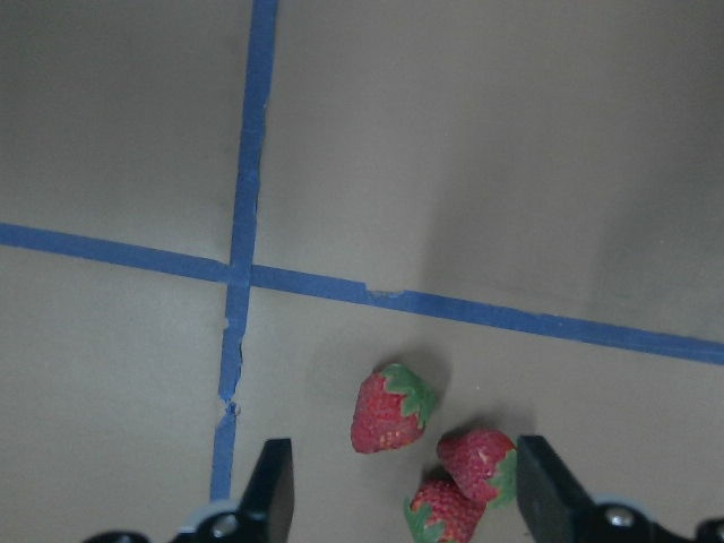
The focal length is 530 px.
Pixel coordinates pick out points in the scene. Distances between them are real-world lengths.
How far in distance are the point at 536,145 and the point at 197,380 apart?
0.580 ft

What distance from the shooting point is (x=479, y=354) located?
227 mm

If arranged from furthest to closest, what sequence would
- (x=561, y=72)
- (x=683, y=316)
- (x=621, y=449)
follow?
1. (x=621, y=449)
2. (x=683, y=316)
3. (x=561, y=72)

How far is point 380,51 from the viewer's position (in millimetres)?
194

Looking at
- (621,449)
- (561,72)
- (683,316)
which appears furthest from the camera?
(621,449)

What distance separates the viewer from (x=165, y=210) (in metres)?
0.218

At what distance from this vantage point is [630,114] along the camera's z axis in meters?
0.194

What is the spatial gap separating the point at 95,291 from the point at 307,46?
13.8 centimetres

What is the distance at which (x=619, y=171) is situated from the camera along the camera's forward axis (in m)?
0.201

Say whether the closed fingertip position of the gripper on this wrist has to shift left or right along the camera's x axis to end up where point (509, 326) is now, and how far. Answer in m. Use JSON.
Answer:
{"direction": "right", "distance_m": 0.049}

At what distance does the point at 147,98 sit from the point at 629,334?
0.713ft

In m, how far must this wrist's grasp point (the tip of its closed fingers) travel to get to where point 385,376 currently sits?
0.056

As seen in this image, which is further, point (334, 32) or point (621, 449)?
point (621, 449)

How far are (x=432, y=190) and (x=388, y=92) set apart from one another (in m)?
0.041

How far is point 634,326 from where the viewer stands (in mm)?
218

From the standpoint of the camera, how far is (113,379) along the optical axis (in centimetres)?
24.3

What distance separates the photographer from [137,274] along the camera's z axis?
8.92 inches

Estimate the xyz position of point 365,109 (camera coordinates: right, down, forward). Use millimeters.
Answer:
(1, -63, 201)

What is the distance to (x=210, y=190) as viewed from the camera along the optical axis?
21.4 cm

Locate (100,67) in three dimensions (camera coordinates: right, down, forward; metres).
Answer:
(-0.102, -0.080, 0.203)

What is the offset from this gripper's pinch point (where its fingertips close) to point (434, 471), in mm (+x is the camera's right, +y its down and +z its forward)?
(21, 35, 87)

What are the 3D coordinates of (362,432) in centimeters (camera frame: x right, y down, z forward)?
(0.0, 6.4, 21.1)

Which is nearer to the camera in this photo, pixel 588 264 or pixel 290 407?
pixel 588 264

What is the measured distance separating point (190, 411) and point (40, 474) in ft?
0.300

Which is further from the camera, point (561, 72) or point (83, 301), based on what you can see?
point (83, 301)

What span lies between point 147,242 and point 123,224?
1.2 cm

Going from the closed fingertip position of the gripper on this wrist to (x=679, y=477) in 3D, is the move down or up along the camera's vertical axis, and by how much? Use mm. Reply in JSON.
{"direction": "down", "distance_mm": 35}
